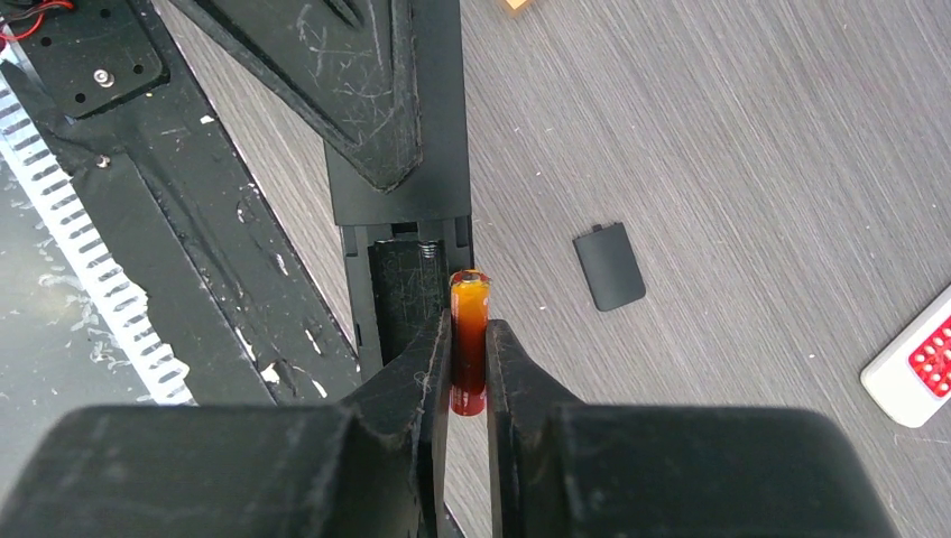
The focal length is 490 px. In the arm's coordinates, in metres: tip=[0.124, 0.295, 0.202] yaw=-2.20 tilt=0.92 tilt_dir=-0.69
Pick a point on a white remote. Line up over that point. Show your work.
White remote: pixel (906, 378)
Spot straight below the gripper: (468, 325)
Gap right in the picture ≈ 0.336 m
Gap up in the picture ≈ -0.055 m
Picture right, in the arm's axes = (cos(yaw), sin(yaw)) = (cos(-2.20), sin(-2.20)) = (-0.589, -0.808)
Picture up, in the arm's axes = (-sin(yaw), cos(yaw)) = (0.808, -0.589)
Move = gap right × picture right + gap up × picture up = 0.336 × (-0.589, -0.808) + (-0.055) × (0.808, -0.589) = (-0.242, -0.239) m
New position = tip + move = (0.124, 0.295) + (-0.242, -0.239) = (-0.118, 0.056) m
Distance to move = √((-0.242)² + (-0.239)²) = 0.340 m
Lined up already (within 0.02 m)? 0.340 ≥ 0.02, so no
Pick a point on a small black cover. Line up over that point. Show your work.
Small black cover: pixel (606, 252)
Spot straight below the gripper: (468, 325)
Gap right in the picture ≈ 0.107 m
Gap up in the picture ≈ 0.036 m
Picture right, in the arm's axes = (cos(yaw), sin(yaw)) = (cos(-2.20), sin(-2.20)) = (-0.589, -0.808)
Picture up, in the arm's axes = (-sin(yaw), cos(yaw)) = (0.808, -0.589)
Move = gap right × picture right + gap up × picture up = 0.107 × (-0.589, -0.808) + 0.036 × (0.808, -0.589) = (-0.034, -0.108) m
New position = tip + move = (0.124, 0.295) + (-0.034, -0.108) = (0.090, 0.187) m
Distance to move = √((-0.034)² + (-0.108)²) = 0.113 m
Lined up already (within 0.02 m)? 0.113 ≥ 0.02, so no
